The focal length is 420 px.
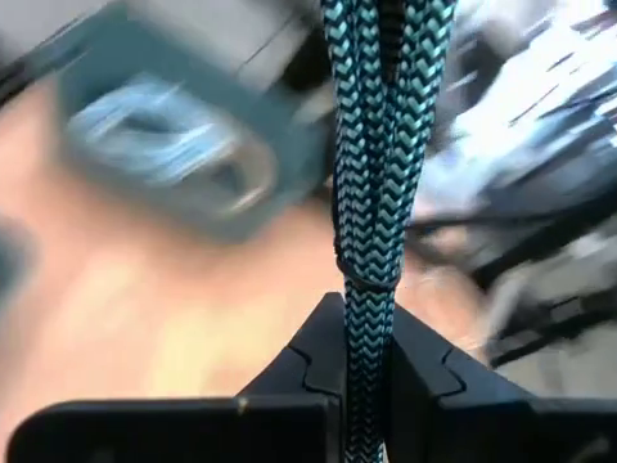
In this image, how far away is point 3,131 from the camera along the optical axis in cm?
43.7

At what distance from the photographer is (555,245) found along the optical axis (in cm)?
63.5

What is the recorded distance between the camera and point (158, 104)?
0.52 metres

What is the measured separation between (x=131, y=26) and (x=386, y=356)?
53.1cm

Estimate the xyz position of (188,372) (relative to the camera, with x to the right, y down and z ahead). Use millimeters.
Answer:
(-115, 135, 400)

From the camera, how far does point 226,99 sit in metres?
0.55

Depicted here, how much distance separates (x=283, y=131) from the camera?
563 millimetres

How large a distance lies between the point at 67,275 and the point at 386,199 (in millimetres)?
399

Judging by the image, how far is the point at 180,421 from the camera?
1.38 inches

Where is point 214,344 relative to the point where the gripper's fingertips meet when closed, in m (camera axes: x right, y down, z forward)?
(-0.110, 0.096, 0.321)

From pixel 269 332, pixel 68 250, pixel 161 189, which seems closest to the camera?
pixel 68 250

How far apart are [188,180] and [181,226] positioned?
2.10 inches

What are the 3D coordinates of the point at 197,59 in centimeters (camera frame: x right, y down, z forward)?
(-13.8, -21.3, 51.9)

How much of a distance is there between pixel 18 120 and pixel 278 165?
0.30 m

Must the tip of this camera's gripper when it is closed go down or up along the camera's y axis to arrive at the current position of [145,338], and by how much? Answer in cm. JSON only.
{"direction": "down", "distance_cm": 8.2}

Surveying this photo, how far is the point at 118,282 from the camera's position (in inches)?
16.27

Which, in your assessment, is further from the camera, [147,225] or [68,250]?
[147,225]

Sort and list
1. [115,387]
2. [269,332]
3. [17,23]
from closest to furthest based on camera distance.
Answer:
[115,387] < [269,332] < [17,23]

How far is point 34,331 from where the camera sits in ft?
1.15

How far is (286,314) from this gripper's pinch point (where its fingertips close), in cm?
40.5

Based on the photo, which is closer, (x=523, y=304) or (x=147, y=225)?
(x=147, y=225)

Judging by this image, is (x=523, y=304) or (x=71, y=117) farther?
(x=523, y=304)

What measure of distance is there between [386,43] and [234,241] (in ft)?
1.48

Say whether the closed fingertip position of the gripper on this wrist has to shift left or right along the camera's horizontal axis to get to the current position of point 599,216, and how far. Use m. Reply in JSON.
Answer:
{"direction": "right", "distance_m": 0.408}

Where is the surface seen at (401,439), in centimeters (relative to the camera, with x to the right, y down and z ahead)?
(1.7, 3.7, 7.3)

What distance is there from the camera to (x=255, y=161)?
569 mm

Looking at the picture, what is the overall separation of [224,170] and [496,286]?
1.628ft
